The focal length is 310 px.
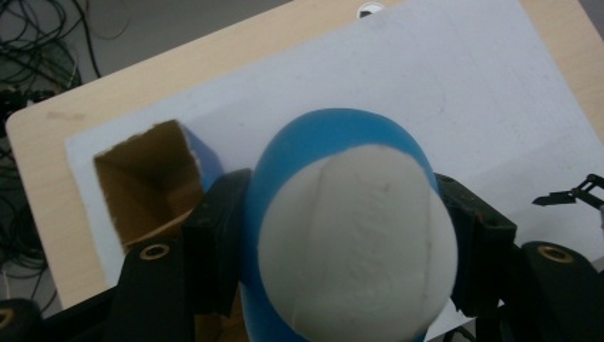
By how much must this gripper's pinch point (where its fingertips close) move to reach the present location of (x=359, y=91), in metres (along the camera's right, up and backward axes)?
(0.084, 0.137, -0.389)

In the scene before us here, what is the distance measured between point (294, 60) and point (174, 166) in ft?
0.833

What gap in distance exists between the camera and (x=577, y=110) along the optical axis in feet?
1.627

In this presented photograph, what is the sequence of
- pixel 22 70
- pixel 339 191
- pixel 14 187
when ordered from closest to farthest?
pixel 339 191, pixel 14 187, pixel 22 70

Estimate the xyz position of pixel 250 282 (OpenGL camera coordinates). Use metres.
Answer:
(-0.014, -0.029, -0.080)

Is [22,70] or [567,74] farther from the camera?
[22,70]

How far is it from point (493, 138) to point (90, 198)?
2.127 feet

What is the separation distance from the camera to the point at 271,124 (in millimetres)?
496

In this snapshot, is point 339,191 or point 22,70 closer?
point 339,191

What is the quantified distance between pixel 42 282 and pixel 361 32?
4.333 feet

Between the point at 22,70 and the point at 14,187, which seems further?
the point at 22,70

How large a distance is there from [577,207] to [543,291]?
56.5cm

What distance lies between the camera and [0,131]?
1.098 m

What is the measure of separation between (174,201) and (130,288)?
1.451 ft

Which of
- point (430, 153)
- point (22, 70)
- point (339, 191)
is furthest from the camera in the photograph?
point (22, 70)

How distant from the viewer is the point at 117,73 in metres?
0.524

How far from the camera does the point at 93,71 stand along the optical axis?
1200mm

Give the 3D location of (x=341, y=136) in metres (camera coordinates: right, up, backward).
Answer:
(0.010, 0.009, -0.077)

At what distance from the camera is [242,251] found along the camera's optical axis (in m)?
0.082

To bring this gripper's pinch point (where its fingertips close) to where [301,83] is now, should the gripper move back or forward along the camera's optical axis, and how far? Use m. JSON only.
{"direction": "forward", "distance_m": 0.392}

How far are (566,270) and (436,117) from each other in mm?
476

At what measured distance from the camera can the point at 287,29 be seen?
20.84 inches

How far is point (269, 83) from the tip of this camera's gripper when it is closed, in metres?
0.425

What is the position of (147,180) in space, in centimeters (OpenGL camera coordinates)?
(-21.7, -1.2, -43.1)

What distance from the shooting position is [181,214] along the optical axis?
46.5 cm

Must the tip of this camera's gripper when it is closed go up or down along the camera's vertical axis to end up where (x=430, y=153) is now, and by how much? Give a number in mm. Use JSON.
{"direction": "up", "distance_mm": 36}

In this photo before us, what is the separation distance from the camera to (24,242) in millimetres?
1069
